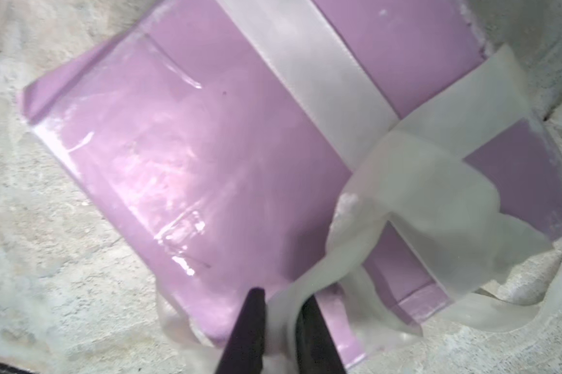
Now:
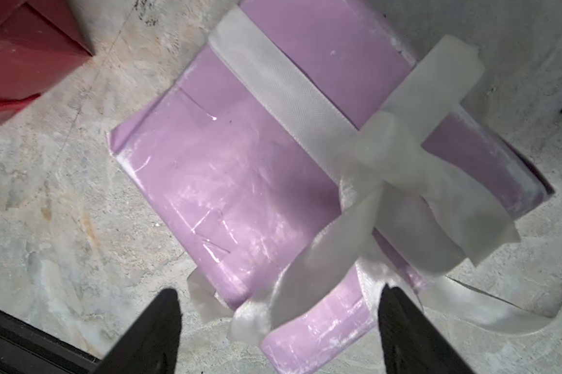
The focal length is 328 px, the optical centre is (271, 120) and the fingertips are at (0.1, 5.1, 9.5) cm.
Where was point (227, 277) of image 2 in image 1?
[203, 297]
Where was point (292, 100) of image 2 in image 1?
[317, 70]
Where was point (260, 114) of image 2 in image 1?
[268, 85]
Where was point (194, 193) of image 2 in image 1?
[161, 188]
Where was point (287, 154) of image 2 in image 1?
[300, 142]
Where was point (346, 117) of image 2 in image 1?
[388, 101]
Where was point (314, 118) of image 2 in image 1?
[344, 99]
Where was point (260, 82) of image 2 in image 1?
[272, 38]
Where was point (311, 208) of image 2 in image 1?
[325, 214]
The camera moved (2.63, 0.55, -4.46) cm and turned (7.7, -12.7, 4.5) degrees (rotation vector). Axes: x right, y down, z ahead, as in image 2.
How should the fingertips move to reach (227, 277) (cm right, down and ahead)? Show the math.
Same point in image 1: (203, 297)
Lens distortion: small
Corrected for the turn = (203, 297) rotated by (-7.7, 12.7, -4.5) degrees = (291, 357)
Disparity in y = 357 - 277 = 80 px
Pixels from centre = 357 - 120 = 237 px
Depth = (focal length * move down - pixels from centre * move ahead) / disparity = (328 * 0.55 - 237 * (-4.46)) / 80 = (180.4 - (-1057.02)) / 80 = 1237.42 / 80 = 15.5 cm
Right of the camera: about -2.1 cm
Down from the camera: about 7.0 cm
Offset = (right, down, depth) - fingertips = (-2.1, 7.0, 15.5) - (0.1, 5.1, 9.5) = (-2.2, 1.9, 6.0) cm
Between the fingers? no
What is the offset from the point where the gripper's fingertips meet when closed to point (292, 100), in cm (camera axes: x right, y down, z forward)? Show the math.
Same point in image 1: (317, 70)
Lens distortion: small
Corrected for the turn = (317, 70) rotated by (-7.7, 12.7, -4.5) degrees = (391, 106)
Disparity in x = 391 - 292 = 99 px
Pixels from centre = 391 - 271 = 120 px
Depth = (focal length * move right - pixels from centre * move ahead) / disparity = (328 * 2.63 - 120 * (-4.46)) / 99 = (862.64 - (-535.2)) / 99 = 1397.84 / 99 = 14.1 cm
Right of the camera = (x - centre x) * depth / focal length = (292 - 271) * 14.1 / 328 = 0.9 cm
Down from the camera = (y - centre y) * depth / focal length = (100 - 120) * 14.1 / 328 = -0.9 cm
Offset = (right, down, depth) - fingertips = (0.9, -0.9, 14.1) - (0.1, 5.1, 9.5) = (0.8, -6.0, 4.6) cm
Between the fingers? no
